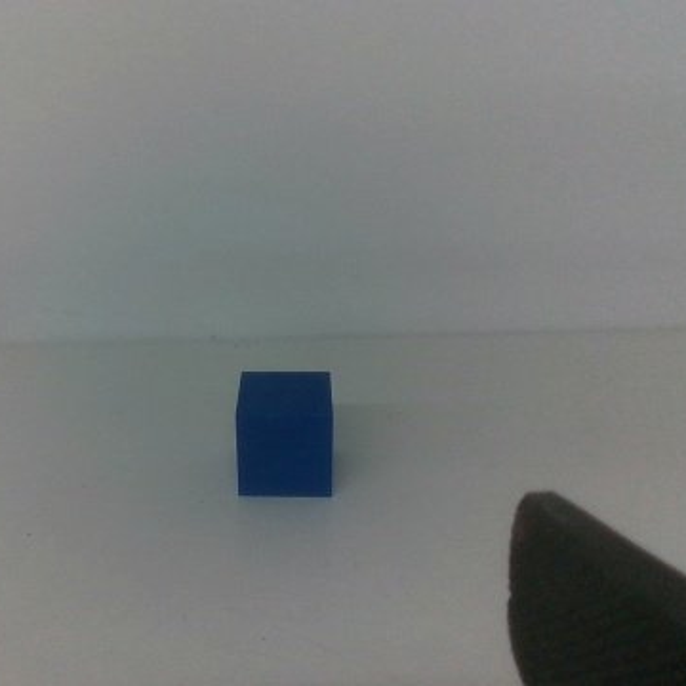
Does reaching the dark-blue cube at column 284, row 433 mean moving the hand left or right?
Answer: Right
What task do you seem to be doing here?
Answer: I seem to be reaching toward a blue cube, perhaps to pick it up.
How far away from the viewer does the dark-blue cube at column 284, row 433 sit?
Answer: 17.2 inches
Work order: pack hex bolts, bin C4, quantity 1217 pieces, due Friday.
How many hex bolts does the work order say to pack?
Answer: 1217 pieces
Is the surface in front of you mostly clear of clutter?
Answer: Yes, the surface is mostly clear.
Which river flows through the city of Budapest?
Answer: The Danube
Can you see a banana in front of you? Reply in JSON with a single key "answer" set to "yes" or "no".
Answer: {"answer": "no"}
